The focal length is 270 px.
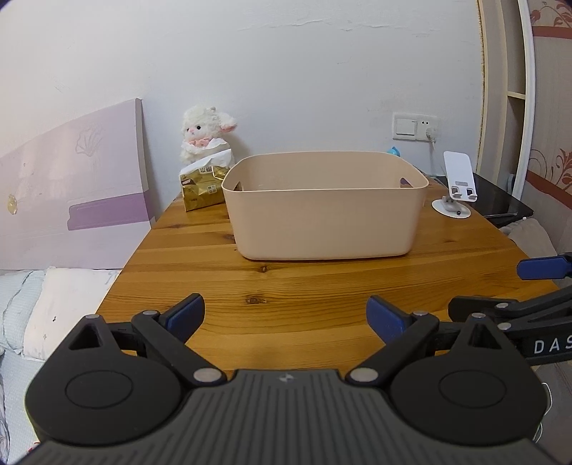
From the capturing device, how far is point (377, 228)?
13.17 inches

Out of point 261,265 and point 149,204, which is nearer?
point 261,265

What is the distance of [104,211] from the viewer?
27.92 inches

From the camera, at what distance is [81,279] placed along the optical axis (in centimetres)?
73.1

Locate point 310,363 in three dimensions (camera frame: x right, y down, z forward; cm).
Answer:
(2.3, 12.7, 23.9)

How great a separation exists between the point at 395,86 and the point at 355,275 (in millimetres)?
648

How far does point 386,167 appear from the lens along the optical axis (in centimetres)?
46.5

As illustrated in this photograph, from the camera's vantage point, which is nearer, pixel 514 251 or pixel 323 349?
pixel 323 349

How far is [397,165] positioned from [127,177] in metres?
0.718

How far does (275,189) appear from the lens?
1.671ft

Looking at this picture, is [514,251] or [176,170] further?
[176,170]

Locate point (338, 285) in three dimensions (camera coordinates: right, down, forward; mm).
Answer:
(66, 67, 337)

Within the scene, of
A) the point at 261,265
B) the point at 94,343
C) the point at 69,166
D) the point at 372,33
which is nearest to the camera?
the point at 94,343

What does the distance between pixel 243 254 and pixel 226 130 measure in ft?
1.385

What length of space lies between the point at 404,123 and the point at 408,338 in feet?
2.719

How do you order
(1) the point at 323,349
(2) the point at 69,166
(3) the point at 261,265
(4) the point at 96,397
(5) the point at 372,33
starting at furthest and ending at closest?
(2) the point at 69,166, (5) the point at 372,33, (3) the point at 261,265, (1) the point at 323,349, (4) the point at 96,397

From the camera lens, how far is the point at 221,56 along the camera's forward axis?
2.024 feet

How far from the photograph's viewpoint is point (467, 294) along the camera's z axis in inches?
11.47

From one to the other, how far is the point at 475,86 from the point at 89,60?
1.317 metres

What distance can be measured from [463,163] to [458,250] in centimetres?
21.3

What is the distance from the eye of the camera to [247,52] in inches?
24.34

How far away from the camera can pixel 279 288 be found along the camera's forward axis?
1.109 feet

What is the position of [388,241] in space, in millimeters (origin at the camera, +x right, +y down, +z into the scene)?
(139, 11, 350)
